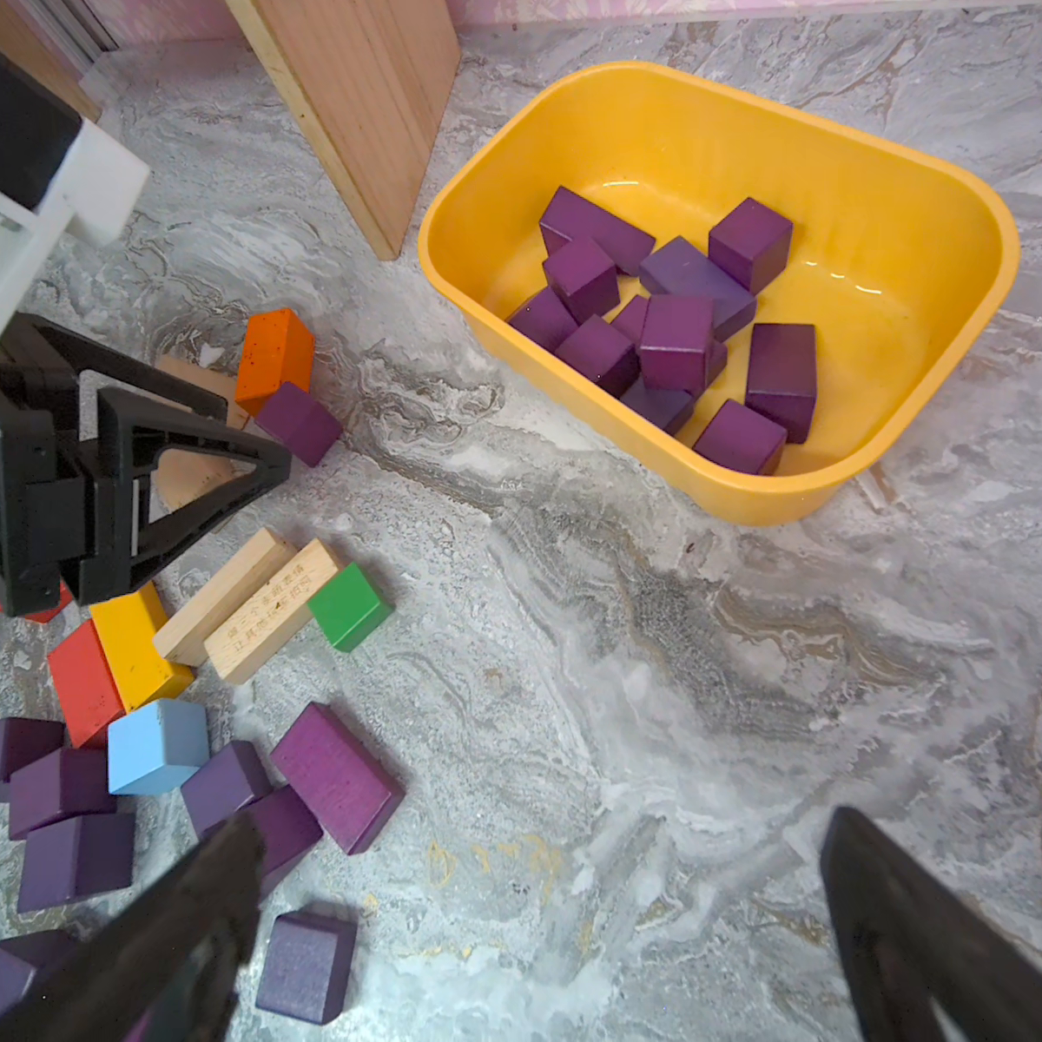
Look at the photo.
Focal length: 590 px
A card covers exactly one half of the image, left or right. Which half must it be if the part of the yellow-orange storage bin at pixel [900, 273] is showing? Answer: Left
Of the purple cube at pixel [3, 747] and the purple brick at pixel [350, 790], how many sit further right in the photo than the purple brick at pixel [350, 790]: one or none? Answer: None
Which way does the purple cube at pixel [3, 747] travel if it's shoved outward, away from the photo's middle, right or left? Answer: Left
